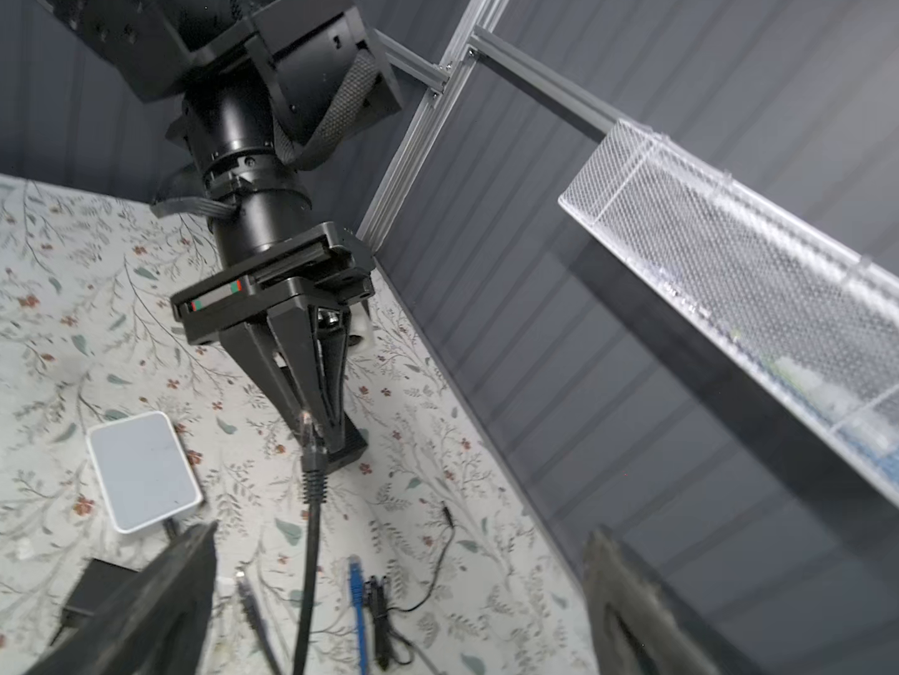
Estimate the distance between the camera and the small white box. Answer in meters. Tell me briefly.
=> 0.385 m or so.
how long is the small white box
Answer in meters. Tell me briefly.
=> Best guess, 0.104 m.
